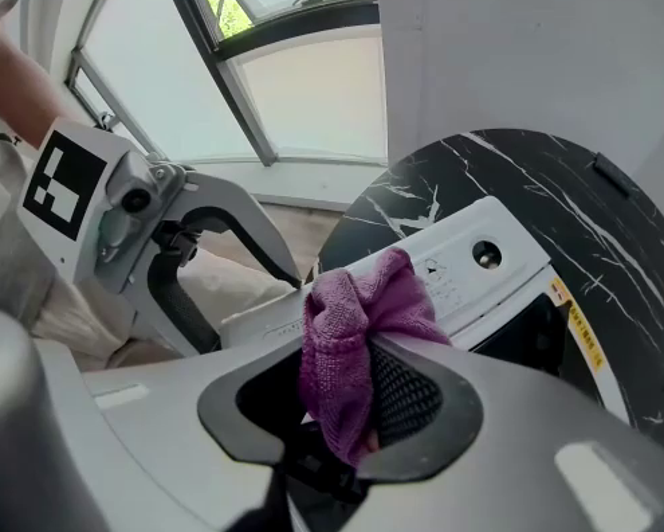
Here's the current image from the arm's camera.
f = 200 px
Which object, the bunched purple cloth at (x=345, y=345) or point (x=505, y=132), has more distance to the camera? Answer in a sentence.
Point (x=505, y=132) is deeper.
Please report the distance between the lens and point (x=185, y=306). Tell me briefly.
0.14 m.
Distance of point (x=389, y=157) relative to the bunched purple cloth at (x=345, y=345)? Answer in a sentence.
It's about 0.79 m.
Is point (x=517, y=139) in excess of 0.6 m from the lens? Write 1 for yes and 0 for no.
0
